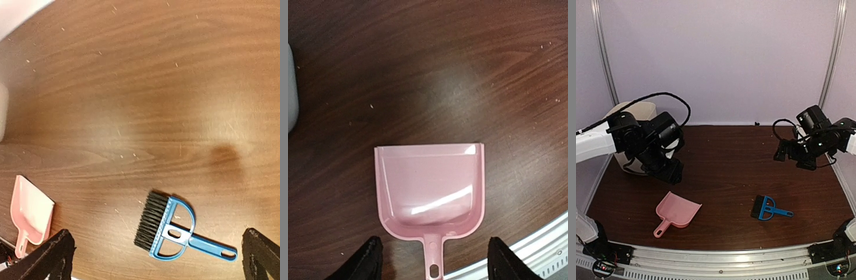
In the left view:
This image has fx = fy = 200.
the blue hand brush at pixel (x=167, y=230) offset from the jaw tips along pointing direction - 5in.
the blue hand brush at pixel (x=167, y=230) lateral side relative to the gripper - Right.
